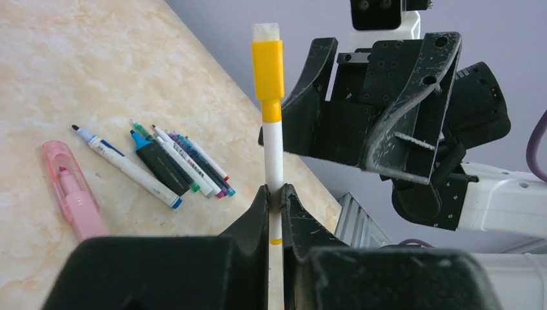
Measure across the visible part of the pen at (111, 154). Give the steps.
True size ≈ 13.9 cm
Endpoints: (72, 125), (178, 205)
Size in the image = sqrt((178 - 72)^2 + (205 - 125)^2) = 133 px
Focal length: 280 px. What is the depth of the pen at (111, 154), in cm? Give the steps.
Depth = focal length * true size / size in the image = 280 * 13.9 / 133 = 29.3 cm
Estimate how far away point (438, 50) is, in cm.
17.8
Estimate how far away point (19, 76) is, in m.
0.290
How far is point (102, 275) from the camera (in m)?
0.031
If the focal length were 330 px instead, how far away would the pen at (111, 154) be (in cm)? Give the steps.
Depth = focal length * true size / size in the image = 330 * 13.9 / 133 = 34.5 cm
